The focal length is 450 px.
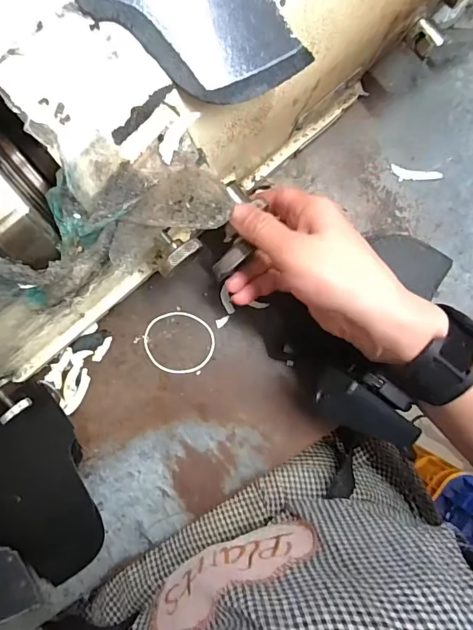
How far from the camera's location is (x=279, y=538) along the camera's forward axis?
298mm

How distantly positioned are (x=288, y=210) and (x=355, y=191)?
102 millimetres

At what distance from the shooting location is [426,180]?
0.38 m

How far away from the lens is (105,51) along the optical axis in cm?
21.9

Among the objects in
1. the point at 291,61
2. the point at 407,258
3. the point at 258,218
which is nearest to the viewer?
the point at 291,61

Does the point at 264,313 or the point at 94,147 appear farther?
the point at 264,313

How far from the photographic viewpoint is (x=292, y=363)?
14.31 inches

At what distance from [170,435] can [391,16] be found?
0.32 m

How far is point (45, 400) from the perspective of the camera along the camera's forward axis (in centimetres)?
33.4

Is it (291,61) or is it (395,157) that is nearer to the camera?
(291,61)

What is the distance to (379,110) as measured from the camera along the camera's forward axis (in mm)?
374

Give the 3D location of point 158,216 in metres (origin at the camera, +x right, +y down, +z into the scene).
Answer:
(-0.044, -0.055, 0.249)

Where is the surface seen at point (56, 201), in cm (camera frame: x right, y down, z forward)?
(-9.3, -5.8, 22.4)

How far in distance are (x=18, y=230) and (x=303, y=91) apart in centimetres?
18.7

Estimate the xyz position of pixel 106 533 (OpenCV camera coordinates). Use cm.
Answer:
(-10.6, 17.7, 35.1)

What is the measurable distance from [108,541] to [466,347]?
0.30m

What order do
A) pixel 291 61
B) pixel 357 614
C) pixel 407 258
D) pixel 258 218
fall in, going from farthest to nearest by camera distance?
pixel 407 258 > pixel 258 218 > pixel 291 61 > pixel 357 614

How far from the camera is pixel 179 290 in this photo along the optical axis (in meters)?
0.36

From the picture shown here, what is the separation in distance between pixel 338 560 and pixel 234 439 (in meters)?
0.13

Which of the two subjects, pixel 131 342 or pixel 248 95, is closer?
pixel 248 95

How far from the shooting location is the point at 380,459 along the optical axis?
0.41 metres

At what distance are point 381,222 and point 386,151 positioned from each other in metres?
0.06

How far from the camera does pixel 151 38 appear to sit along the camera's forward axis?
219mm
